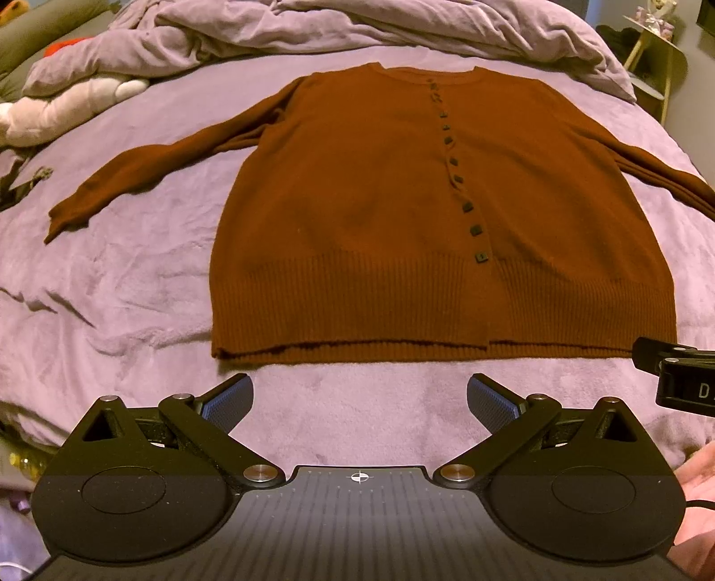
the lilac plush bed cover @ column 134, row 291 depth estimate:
27 cm
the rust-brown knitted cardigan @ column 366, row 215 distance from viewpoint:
28 cm
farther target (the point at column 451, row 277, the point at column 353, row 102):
the point at column 353, row 102
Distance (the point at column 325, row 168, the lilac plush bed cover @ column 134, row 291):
22 cm
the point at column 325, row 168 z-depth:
31 cm
